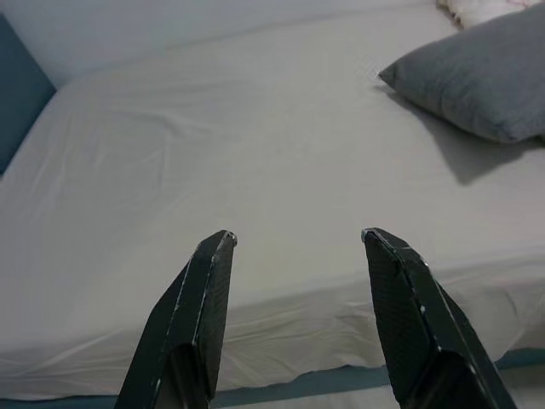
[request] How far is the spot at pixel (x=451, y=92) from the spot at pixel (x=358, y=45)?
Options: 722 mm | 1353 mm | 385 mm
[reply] 385 mm
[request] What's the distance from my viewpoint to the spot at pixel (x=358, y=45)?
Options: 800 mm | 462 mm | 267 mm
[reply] 800 mm
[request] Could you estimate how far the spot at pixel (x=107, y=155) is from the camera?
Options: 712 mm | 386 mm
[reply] 712 mm
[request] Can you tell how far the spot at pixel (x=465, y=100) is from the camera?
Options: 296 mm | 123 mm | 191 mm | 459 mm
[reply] 459 mm
